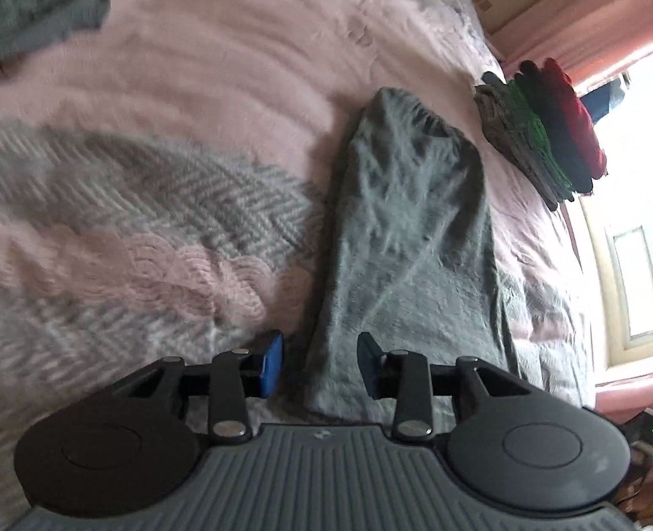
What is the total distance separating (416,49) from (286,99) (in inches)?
17.34

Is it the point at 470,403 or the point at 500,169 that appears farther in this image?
the point at 500,169

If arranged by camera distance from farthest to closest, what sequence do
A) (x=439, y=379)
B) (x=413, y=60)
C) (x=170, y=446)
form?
(x=413, y=60)
(x=439, y=379)
(x=170, y=446)

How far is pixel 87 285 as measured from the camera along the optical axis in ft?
0.35

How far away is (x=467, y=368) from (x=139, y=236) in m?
0.14

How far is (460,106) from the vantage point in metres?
0.51

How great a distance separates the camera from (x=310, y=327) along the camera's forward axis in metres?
0.16

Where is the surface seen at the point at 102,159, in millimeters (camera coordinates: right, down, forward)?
(-117, -55, 128)

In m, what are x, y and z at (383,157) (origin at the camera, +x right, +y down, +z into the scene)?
(0.045, -0.085, 0.237)

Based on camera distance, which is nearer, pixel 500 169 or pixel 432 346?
pixel 432 346

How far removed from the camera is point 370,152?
23.3 cm

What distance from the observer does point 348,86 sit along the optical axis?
0.30 metres

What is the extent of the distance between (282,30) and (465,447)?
0.37 m

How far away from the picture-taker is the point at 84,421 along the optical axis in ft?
0.16

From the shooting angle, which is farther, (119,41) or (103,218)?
(119,41)

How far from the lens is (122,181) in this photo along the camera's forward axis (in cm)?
13.0

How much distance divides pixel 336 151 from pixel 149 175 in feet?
0.47

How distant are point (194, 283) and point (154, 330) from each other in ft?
0.10

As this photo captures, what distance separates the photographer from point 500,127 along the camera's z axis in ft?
1.77

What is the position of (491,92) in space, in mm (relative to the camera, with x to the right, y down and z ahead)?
(393, -409, 591)

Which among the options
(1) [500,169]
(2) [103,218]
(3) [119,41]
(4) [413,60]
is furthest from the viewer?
(1) [500,169]

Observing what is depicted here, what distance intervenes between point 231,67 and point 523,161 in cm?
62.8

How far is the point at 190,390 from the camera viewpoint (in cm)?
8.2
